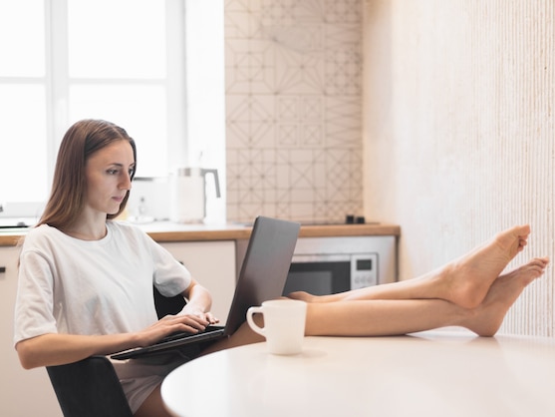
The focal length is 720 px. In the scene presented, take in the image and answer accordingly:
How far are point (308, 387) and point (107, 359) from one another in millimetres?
463

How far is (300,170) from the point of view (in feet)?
10.3

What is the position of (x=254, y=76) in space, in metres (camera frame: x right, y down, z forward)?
(-0.10, -0.57, 3.08)

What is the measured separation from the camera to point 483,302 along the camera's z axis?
1.45 metres

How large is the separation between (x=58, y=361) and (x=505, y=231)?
0.95 m

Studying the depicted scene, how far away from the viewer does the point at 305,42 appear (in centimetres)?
311

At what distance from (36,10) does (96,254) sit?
2211mm

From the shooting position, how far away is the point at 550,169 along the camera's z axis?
1794 mm

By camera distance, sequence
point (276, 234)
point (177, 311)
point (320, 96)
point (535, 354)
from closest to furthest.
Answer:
point (535, 354) → point (276, 234) → point (177, 311) → point (320, 96)

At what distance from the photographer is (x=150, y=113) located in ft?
11.8

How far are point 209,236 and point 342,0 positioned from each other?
49.5 inches

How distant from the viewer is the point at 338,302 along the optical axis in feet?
4.84

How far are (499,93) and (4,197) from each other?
2.40 meters

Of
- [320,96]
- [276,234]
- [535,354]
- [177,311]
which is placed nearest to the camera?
[535,354]

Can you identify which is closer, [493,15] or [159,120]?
[493,15]

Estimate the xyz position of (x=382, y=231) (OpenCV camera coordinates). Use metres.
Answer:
(0.41, 0.09, 2.80)

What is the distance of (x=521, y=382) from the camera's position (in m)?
1.02

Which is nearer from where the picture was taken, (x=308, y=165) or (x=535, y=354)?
(x=535, y=354)

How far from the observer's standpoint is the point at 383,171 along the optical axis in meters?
2.97

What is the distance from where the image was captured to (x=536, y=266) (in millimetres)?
1482

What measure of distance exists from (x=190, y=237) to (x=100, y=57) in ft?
4.48

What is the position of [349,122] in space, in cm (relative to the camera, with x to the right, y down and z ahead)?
(32, -38, 317)

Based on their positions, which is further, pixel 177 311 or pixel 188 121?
pixel 188 121
